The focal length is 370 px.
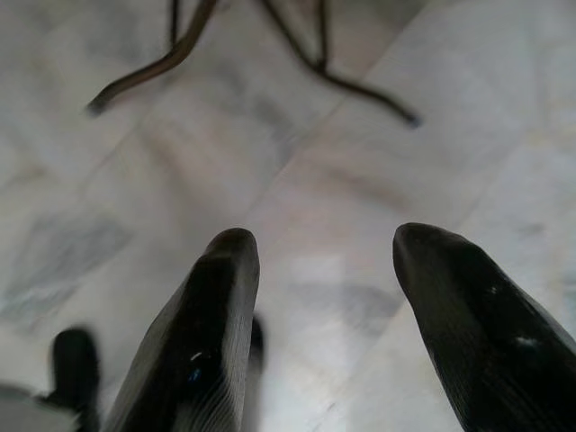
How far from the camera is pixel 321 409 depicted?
0.611m

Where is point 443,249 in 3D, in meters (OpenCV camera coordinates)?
(0.033, 0.008, 0.078)

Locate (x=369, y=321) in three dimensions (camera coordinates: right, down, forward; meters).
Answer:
(0.144, 0.193, 0.650)

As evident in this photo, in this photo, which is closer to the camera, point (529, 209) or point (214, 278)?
point (214, 278)

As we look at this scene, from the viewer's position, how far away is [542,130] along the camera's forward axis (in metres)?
0.803

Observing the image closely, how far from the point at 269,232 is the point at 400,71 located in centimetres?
47.4

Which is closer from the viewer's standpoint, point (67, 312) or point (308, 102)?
point (67, 312)

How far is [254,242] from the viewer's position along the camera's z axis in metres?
0.101

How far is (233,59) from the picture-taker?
79.3cm

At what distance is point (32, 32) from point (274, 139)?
0.605m

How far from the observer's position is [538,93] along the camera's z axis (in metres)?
0.814

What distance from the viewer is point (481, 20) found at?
839 mm

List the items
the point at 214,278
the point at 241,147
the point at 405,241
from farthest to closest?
the point at 241,147 > the point at 405,241 > the point at 214,278

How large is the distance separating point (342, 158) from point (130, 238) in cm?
44.1

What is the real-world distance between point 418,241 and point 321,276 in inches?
23.15

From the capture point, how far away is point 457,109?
2.627 ft

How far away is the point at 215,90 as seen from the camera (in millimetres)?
775

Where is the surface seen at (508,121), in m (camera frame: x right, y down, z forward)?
(0.488, -0.205, 0.802)

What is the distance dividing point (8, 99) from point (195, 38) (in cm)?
54.5

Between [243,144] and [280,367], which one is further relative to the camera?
[243,144]

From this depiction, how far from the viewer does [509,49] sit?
82.8cm

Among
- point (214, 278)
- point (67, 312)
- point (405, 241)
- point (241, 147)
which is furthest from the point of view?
point (241, 147)

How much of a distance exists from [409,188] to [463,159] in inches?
5.60
